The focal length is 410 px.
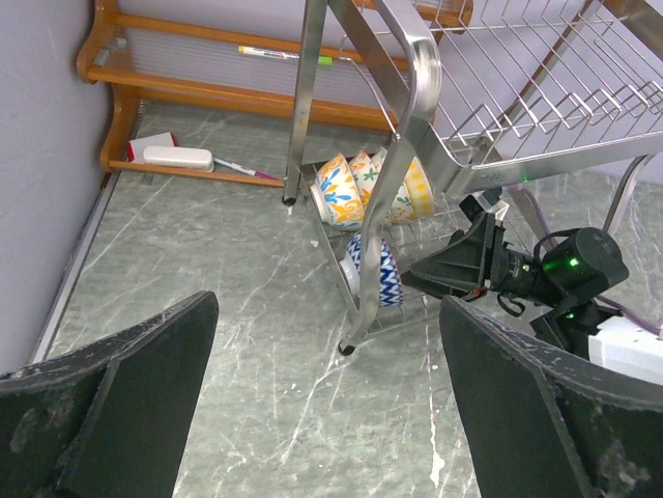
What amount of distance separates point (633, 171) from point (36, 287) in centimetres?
78.0

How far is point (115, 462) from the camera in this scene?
7.6cm

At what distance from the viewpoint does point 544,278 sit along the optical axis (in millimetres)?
489

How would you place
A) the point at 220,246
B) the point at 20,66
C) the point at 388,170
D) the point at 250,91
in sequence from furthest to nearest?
1. the point at 220,246
2. the point at 250,91
3. the point at 20,66
4. the point at 388,170

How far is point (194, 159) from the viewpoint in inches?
25.36

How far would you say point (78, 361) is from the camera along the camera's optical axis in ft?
0.263

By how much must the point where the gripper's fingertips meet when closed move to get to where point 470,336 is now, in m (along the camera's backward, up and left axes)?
(0.026, -0.007, -0.042)

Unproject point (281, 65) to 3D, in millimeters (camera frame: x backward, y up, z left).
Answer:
(-657, 302, 80)

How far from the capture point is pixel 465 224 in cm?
72.7

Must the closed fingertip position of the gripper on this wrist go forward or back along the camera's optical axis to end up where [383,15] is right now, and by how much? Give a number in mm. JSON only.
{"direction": "forward", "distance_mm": 116}

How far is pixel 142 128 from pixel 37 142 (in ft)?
0.783

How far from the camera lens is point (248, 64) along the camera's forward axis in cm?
65.9

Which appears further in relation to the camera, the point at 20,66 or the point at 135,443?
the point at 20,66

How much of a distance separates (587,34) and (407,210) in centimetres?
35.2

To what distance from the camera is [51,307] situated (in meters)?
0.552

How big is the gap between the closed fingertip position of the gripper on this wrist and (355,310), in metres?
0.403

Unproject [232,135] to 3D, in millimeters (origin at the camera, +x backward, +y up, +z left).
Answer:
(-730, 209, 176)

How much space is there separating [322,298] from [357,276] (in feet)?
0.294

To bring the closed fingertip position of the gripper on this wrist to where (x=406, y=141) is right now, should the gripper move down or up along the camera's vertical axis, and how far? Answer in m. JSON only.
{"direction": "up", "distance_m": 0.096}

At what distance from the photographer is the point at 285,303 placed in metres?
0.595

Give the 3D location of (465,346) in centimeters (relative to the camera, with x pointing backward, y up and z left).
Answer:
(-12.6, -2.9, -4.2)

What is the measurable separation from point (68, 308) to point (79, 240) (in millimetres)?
120

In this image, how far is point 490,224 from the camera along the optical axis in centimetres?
49.4

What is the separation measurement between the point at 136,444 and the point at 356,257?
458 millimetres

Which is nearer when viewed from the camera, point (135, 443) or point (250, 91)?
point (135, 443)

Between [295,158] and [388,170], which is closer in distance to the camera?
[388,170]

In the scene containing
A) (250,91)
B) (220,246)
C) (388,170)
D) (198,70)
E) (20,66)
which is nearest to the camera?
(388,170)
